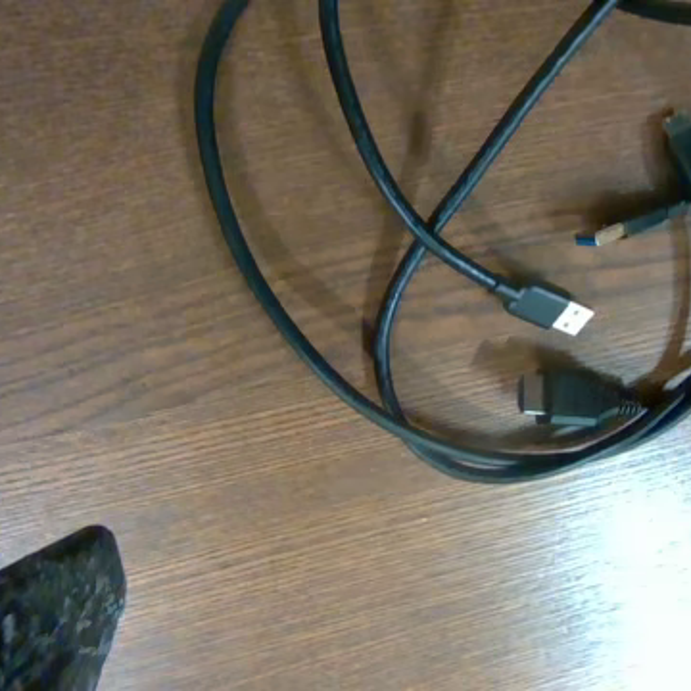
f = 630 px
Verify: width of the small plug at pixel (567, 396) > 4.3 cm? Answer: Nope.
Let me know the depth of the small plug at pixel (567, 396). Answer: 22.2 cm.
